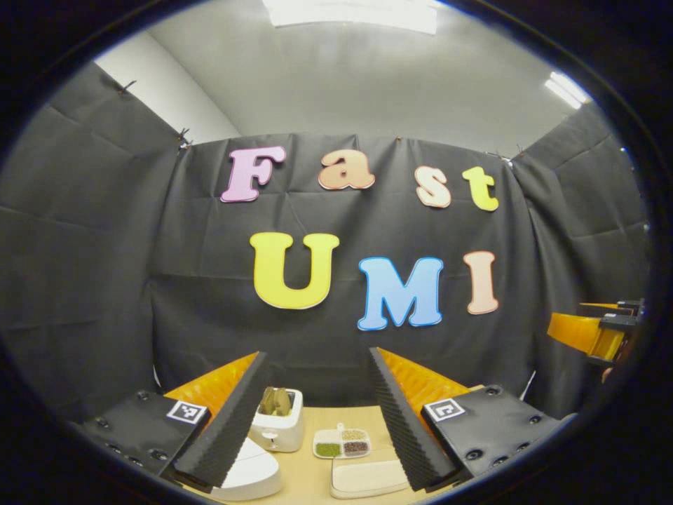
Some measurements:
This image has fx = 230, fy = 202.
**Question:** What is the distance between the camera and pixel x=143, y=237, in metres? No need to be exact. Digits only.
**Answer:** 0.73

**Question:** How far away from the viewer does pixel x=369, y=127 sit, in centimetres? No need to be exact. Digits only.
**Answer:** 219

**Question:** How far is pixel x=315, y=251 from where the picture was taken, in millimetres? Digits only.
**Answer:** 875

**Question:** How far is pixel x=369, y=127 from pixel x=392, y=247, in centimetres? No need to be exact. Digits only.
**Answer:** 208

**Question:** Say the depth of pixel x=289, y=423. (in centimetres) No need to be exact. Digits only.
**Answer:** 42

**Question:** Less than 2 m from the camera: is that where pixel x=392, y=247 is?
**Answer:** Yes

